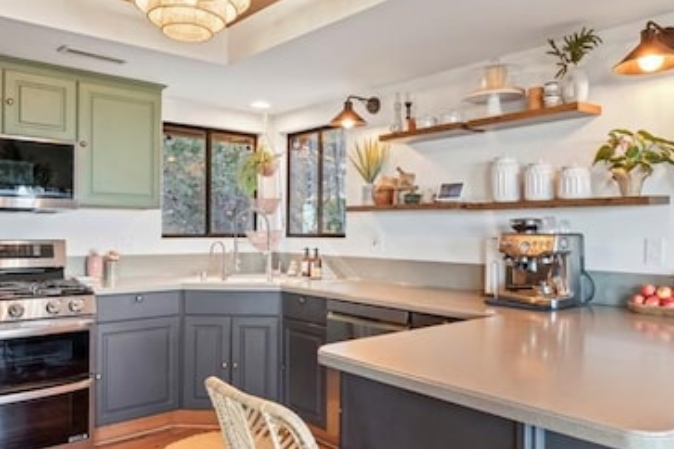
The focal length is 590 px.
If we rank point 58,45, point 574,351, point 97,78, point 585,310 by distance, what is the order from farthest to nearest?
point 97,78 → point 58,45 → point 585,310 → point 574,351

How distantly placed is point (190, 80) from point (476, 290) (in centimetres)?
226

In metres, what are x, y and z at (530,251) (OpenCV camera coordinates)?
(0.90, 0.13, 2.71)

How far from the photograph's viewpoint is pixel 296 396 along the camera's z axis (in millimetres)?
3591

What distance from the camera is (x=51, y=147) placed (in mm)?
3570

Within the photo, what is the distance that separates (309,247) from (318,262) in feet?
1.11

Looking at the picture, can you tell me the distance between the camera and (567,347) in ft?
6.00

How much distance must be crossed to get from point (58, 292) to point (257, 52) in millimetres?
1699

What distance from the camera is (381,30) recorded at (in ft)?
9.46

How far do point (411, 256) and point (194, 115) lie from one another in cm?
202

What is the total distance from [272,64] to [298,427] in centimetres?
272

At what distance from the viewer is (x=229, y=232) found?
4797 mm

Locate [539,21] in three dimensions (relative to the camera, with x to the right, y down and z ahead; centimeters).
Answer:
(94, -94, 273)

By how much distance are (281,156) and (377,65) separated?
162 centimetres

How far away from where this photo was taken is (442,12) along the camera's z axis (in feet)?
8.63

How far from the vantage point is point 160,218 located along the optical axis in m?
4.39

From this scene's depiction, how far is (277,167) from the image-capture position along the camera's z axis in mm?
4780

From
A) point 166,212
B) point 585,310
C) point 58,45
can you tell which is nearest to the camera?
point 585,310

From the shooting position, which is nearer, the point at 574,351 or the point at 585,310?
the point at 574,351

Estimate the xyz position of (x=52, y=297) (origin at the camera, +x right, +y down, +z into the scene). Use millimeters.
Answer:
(-1522, 396, 3228)

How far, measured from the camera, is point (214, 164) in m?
4.77

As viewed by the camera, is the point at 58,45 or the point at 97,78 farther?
the point at 97,78

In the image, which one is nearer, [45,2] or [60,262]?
[45,2]
